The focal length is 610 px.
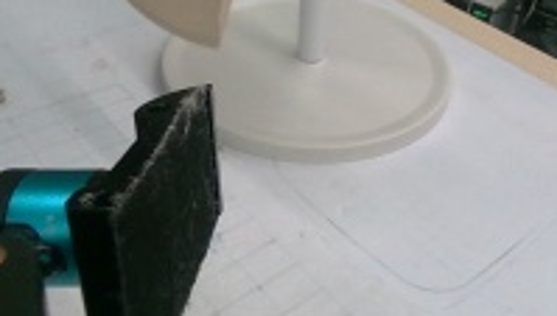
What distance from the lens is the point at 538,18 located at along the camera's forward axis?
62.51 inches

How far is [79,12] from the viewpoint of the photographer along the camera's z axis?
1.661ft

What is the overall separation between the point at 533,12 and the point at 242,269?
1.544 metres

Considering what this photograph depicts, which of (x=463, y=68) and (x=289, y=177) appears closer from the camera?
(x=289, y=177)

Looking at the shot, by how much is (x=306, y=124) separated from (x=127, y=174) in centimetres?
30.6

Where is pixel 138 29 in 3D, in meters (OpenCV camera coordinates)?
(-0.109, -0.103, 0.489)

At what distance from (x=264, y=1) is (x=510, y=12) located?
1368 mm

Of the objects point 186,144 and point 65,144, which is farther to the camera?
point 65,144

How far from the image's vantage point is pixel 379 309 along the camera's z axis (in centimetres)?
29.3

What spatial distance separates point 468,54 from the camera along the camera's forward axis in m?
0.475

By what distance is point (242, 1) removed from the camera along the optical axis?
511 mm

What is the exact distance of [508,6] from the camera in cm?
165.4

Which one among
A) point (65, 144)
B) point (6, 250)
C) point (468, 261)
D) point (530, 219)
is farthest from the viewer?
point (65, 144)

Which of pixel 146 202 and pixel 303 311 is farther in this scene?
pixel 303 311

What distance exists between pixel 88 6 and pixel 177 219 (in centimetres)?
46.4

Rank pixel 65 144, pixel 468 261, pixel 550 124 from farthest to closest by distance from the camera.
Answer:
1. pixel 550 124
2. pixel 65 144
3. pixel 468 261

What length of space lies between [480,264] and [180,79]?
8.89 inches

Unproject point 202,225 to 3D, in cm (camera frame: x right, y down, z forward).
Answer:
(-1.2, 1.1, 10.3)

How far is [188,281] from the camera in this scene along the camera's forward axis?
0.096 meters

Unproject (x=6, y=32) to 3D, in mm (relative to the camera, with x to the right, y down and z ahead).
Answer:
(-204, -97, 479)

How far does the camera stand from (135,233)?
0.256 feet

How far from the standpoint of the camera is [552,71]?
48.9cm

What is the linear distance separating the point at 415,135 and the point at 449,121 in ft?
0.115
